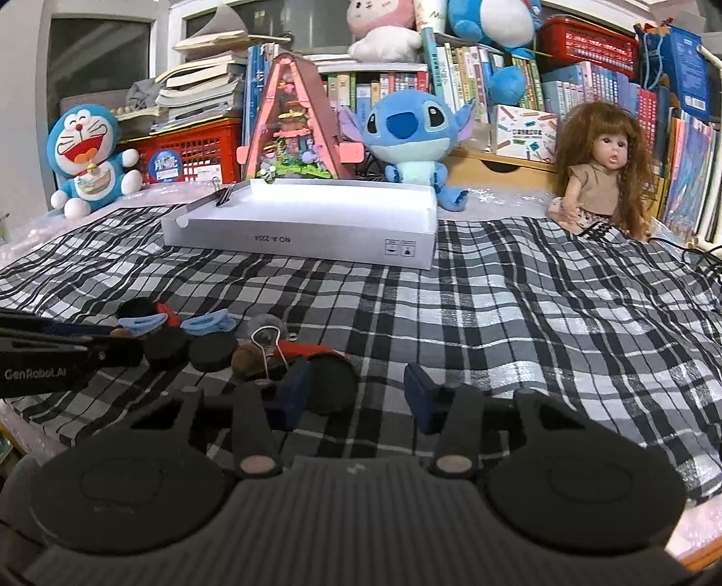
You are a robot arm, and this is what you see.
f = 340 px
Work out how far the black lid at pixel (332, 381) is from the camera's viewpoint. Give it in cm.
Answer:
roughly 17.1 cm
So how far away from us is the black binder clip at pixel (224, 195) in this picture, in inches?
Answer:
roughly 17.6 in
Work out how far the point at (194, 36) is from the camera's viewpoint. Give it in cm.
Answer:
roughly 49.6 cm
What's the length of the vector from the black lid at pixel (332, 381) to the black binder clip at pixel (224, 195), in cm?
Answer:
roughly 37.6 cm
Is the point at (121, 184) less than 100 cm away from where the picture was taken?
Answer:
yes
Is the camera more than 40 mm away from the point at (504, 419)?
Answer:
yes
